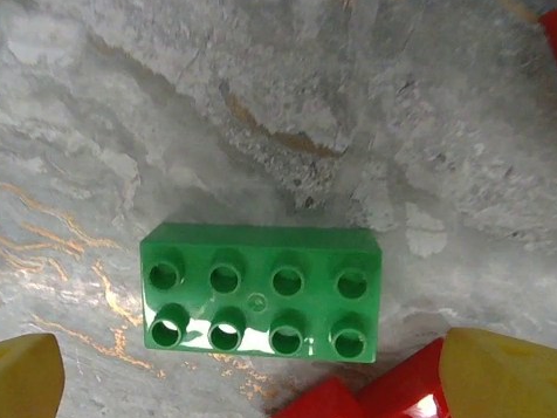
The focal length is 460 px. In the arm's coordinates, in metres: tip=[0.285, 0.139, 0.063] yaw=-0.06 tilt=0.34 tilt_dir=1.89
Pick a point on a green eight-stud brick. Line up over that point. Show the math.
Green eight-stud brick: pixel (261, 289)
Where the gripper would land: (265, 302)
Offset right in the image: about -0.001 m
Offset up in the image: about 0.003 m
Image right, in the arm's axes = (cos(yaw), sin(yaw)) = (cos(-0.06), sin(-0.06)) = (0.998, -0.060)
Image up, in the arm's axes = (-sin(yaw), cos(yaw)) = (0.060, 0.998)
Move = offset right * image right + offset up * image up = -0.001 * (0.998, -0.060) + 0.003 * (0.060, 0.998) = (-0.001, 0.003) m
Goal = tip + move = (0.285, 0.139) + (-0.001, 0.003) = (0.284, 0.142) m
Length of the move = sqrt((-0.001)^2 + 0.003^2) = 0.003 m
Lined up already (within 0.02 m)? 0.003 < 0.02, so yes
